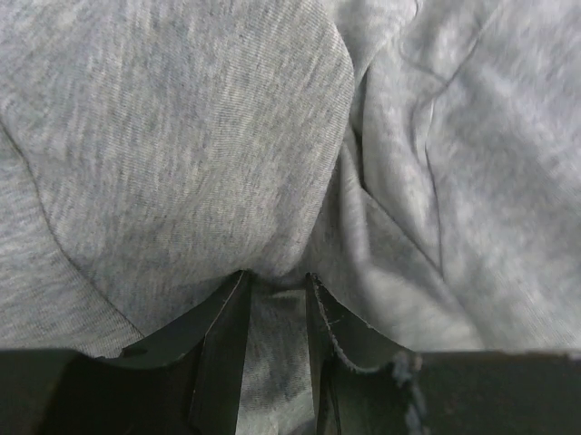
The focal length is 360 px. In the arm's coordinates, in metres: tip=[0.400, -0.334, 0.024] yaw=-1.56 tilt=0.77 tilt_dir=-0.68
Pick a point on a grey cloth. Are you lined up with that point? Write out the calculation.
Grey cloth: pixel (384, 147)
Going straight down, the gripper lands at: (276, 278)
Gap right in the image ≈ 0.040 m
Gap up in the image ≈ 0.054 m
Image right, in the arm's axes = (cos(yaw), sin(yaw)) = (cos(-1.56), sin(-1.56)) = (0.011, -1.000)
Image up, in the arm's axes = (-sin(yaw), cos(yaw)) = (1.000, 0.011)
Move = gap right × image right + gap up × image up = 0.040 × (0.011, -1.000) + 0.054 × (1.000, 0.011) = (0.054, -0.039) m
Target = tip + move = (0.400, -0.334) + (0.054, -0.039) = (0.454, -0.373) m
Distance to move = √(0.054² + (-0.039)²) = 0.067 m
Lined up (within 0.02 m)? 0.067 ≥ 0.02, so no
